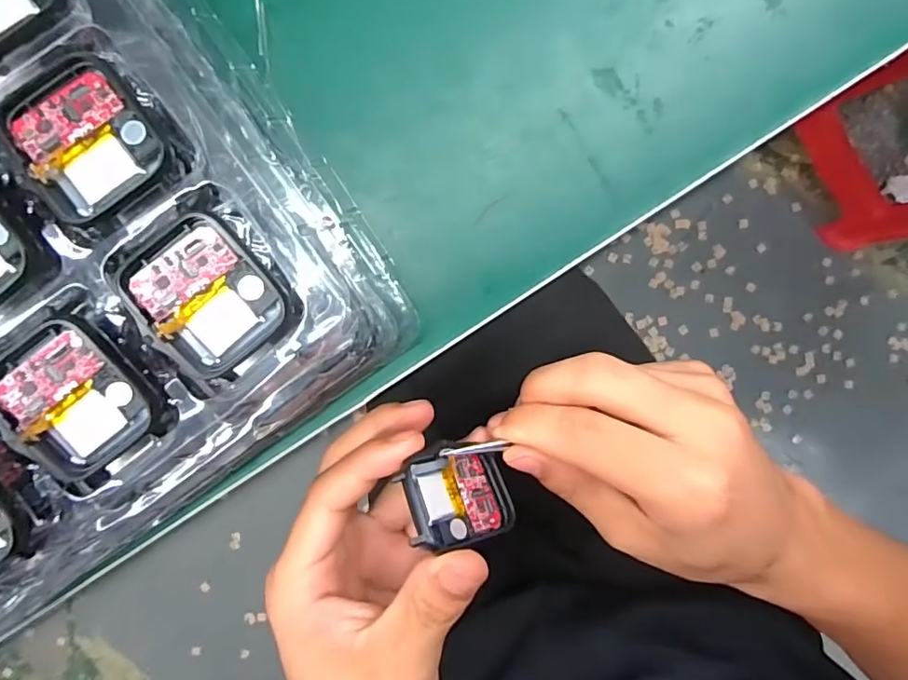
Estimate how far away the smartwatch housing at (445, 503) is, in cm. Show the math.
Edge pixels: (390, 480), (504, 480)
Actual size ~ 4.4 cm
Size in pixels = 504 - 390 = 114 px
Focal length ~ 530 px
Depth = focal length * actual size / size in pixels = 530 * 4.4 / 114 = 20.5 cm
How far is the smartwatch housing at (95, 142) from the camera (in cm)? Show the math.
Edge pixels: (48, 81), (128, 196)
Actual size ~ 4.1 cm
Size in pixels = sqrt((128 - 48)**2 + (196 - 81)**2) = 140 px
Depth = focal length * actual size / size in pixels = 530 * 4.1 / 140 = 15.5 cm
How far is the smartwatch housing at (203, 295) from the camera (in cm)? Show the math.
Edge pixels: (155, 246), (249, 354)
Actual size ~ 4.3 cm
Size in pixels = sqrt((249 - 155)**2 + (354 - 246)**2) = 143 px
Depth = focal length * actual size / size in pixels = 530 * 4.3 / 143 = 15.9 cm
